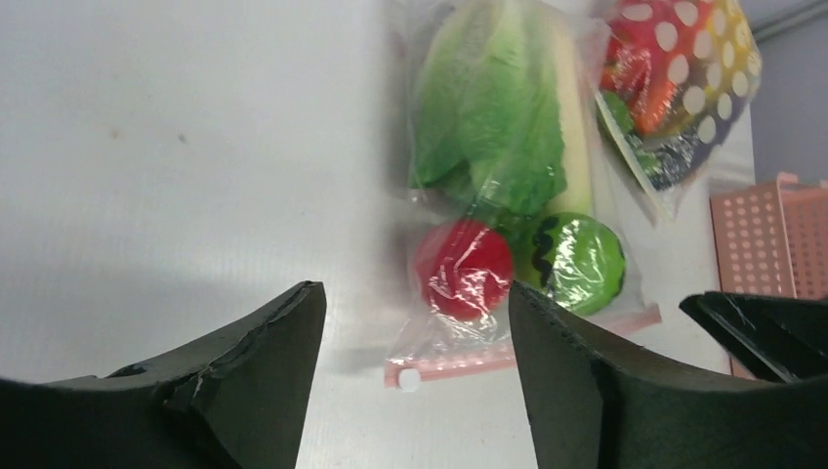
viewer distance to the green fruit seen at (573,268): 288 mm
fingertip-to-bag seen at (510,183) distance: 172 mm
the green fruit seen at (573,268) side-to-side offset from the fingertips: right: 116 mm
